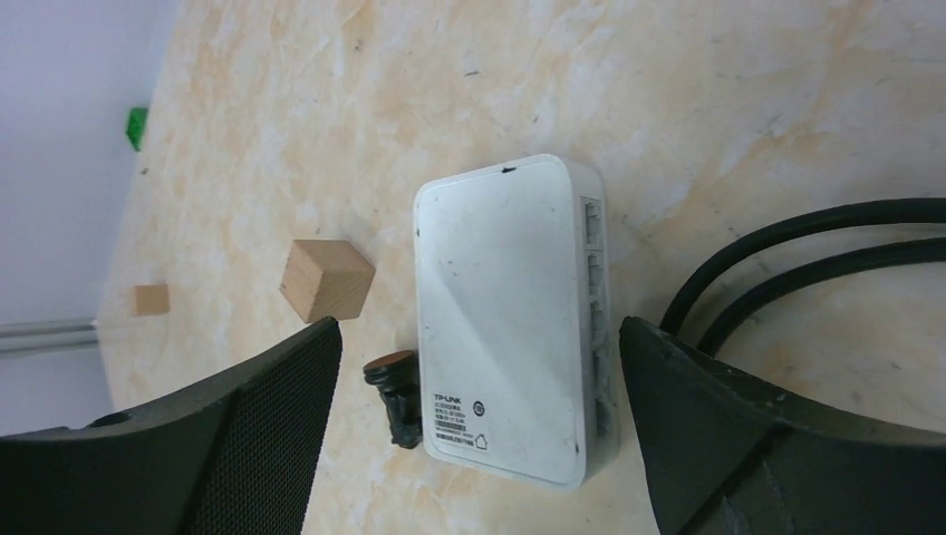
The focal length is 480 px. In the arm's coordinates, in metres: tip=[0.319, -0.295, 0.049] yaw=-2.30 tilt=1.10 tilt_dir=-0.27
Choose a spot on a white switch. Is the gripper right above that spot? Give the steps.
White switch: pixel (503, 312)
Where the gripper would land: (502, 328)
Offset right in the image ≈ 0.000 m
Offset up in the image ≈ 0.005 m
Image right, in the arm's axes = (cos(yaw), sin(yaw)) = (cos(-2.30), sin(-2.30)) = (-0.666, -0.746)
Image up, in the arm's axes = (-sin(yaw), cos(yaw)) = (0.746, -0.666)
Move = offset right × image right + offset up × image up = 0.000 × (-0.666, -0.746) + 0.005 × (0.746, -0.666) = (0.004, -0.003) m
Goal = tip + move = (0.319, -0.295) + (0.004, -0.003) = (0.323, -0.298) m
Distance to move = √(0.004² + (-0.003)²) = 0.005 m
Lined up (within 0.02 m)? 0.005 < 0.02, so yes
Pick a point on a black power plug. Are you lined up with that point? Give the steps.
Black power plug: pixel (396, 396)
Where the gripper would land: (502, 328)
Offset right in the image ≈ -0.064 m
Offset up in the image ≈ -0.032 m
Image right, in the arm's axes = (cos(yaw), sin(yaw)) = (cos(-2.30), sin(-2.30)) = (-0.666, -0.746)
Image up, in the arm's axes = (-sin(yaw), cos(yaw)) = (0.746, -0.666)
Move = offset right × image right + offset up × image up = -0.064 × (-0.666, -0.746) + (-0.032) × (0.746, -0.666) = (0.019, 0.069) m
Goal = tip + move = (0.319, -0.295) + (0.019, 0.069) = (0.338, -0.226) m
Distance to move = √(0.019² + 0.069²) = 0.072 m
Lined up (within 0.02 m)? 0.072 ≥ 0.02, so no
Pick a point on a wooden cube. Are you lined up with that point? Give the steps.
Wooden cube: pixel (326, 279)
Where the gripper would land: (502, 328)
Offset right in the image ≈ -0.096 m
Offset up in the image ≈ 0.017 m
Image right, in the arm's axes = (cos(yaw), sin(yaw)) = (cos(-2.30), sin(-2.30)) = (-0.666, -0.746)
Image up, in the arm's axes = (-sin(yaw), cos(yaw)) = (0.746, -0.666)
Move = offset right × image right + offset up × image up = -0.096 × (-0.666, -0.746) + 0.017 × (0.746, -0.666) = (0.077, 0.060) m
Goal = tip + move = (0.319, -0.295) + (0.077, 0.060) = (0.396, -0.235) m
Distance to move = √(0.077² + 0.060²) = 0.098 m
Lined up (within 0.02 m)? 0.098 ≥ 0.02, so no
